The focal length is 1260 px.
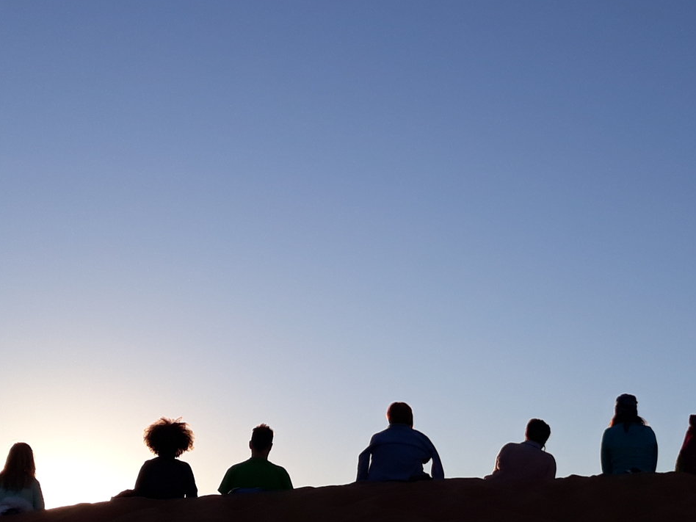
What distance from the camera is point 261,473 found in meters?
10.7

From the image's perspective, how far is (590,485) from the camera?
30.9 feet

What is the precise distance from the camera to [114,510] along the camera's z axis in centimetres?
997

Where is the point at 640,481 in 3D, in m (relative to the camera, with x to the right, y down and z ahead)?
(2.25, 1.70, 9.52)

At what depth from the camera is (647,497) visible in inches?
356

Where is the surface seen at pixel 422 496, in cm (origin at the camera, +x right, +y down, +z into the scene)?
(56, 178, 942)

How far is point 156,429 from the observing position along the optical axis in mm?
10833

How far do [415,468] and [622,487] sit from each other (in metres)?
1.92

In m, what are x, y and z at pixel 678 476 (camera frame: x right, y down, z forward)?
(2.58, 1.69, 9.67)

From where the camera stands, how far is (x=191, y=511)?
963 cm

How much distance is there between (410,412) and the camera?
1087 cm

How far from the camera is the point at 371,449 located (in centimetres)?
1068

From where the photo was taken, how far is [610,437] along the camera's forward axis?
1112 centimetres
